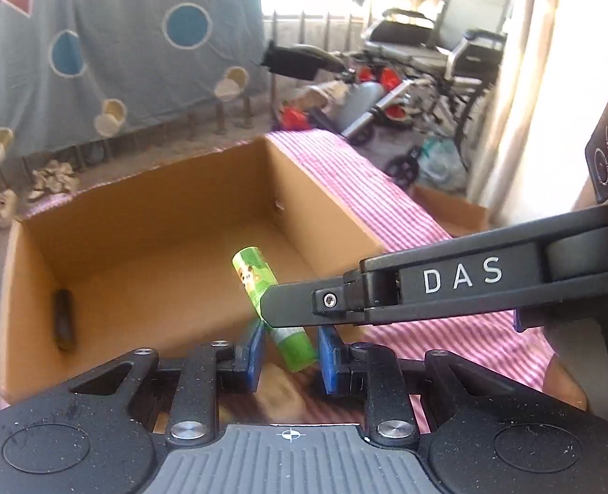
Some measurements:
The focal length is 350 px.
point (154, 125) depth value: 137.7 centimetres
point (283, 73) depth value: 114.0 centimetres
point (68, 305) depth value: 30.6 centimetres
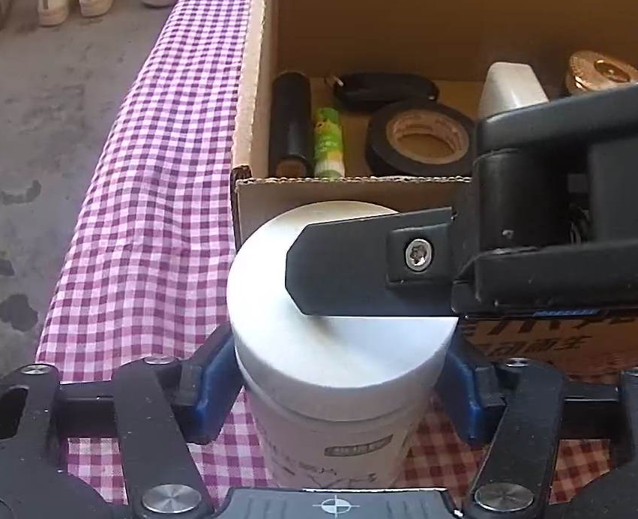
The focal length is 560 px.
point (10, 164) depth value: 91.6 centimetres
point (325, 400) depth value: 10.4 centimetres
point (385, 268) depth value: 8.9 centimetres
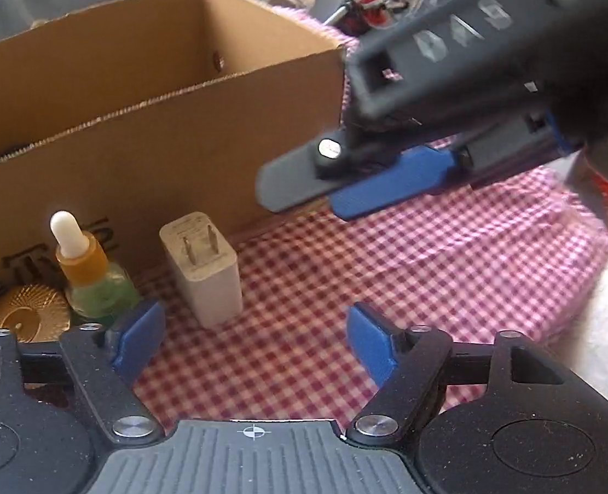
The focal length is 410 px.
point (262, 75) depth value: 18.5 centimetres
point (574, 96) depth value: 8.4 centimetres
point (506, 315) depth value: 22.5 centimetres
